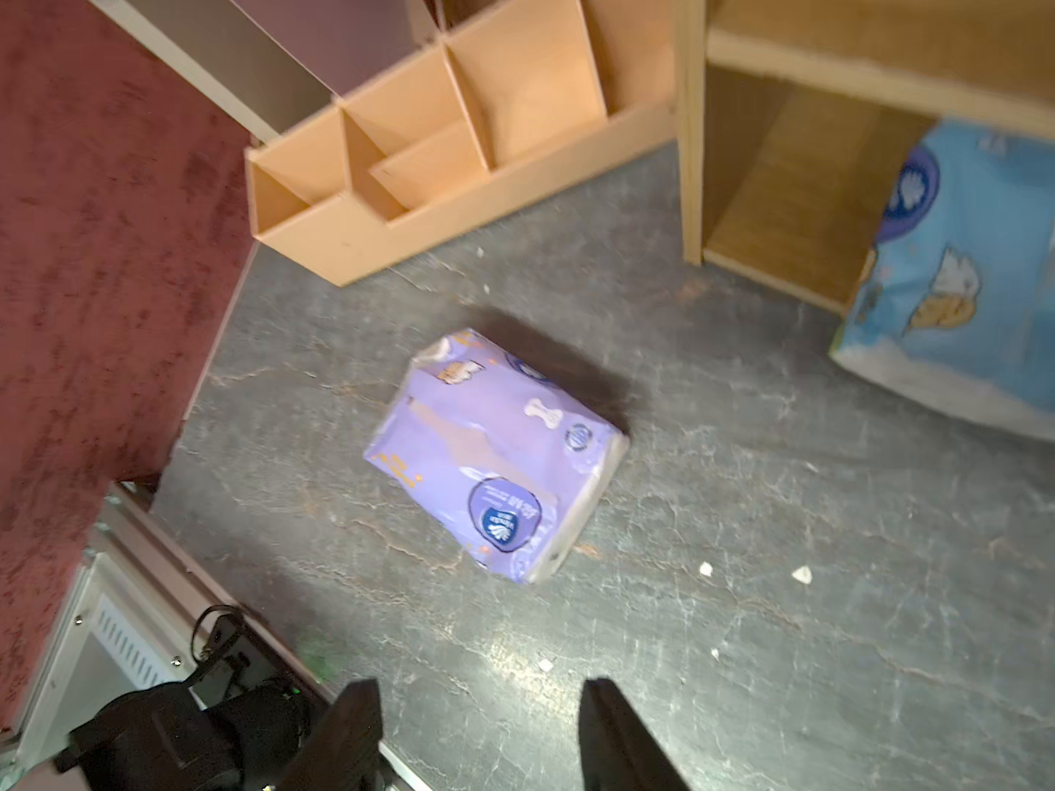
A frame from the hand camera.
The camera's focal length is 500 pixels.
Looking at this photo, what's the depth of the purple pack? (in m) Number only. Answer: 0.287
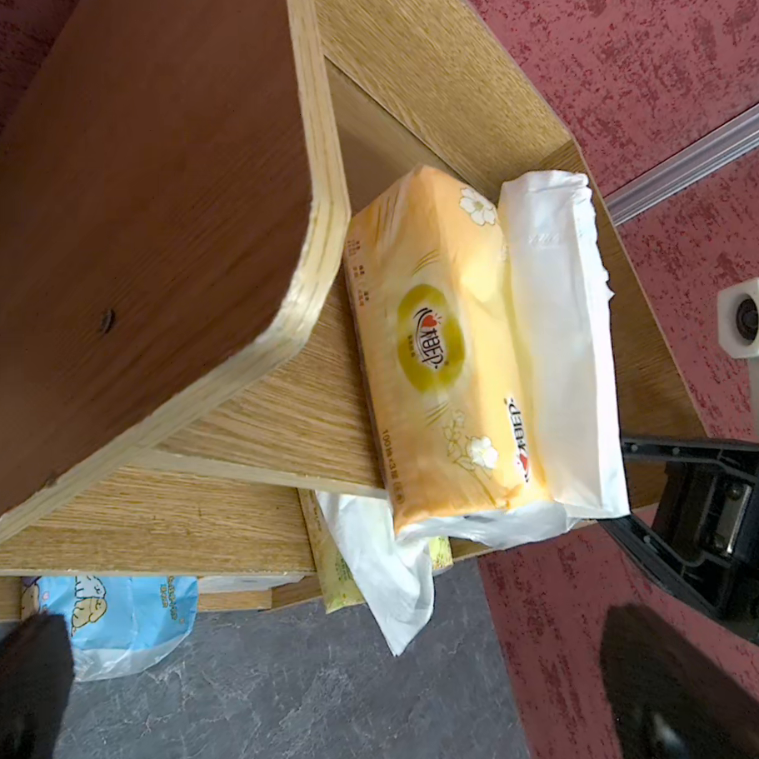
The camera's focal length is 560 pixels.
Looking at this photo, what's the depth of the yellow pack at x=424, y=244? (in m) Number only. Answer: 0.214
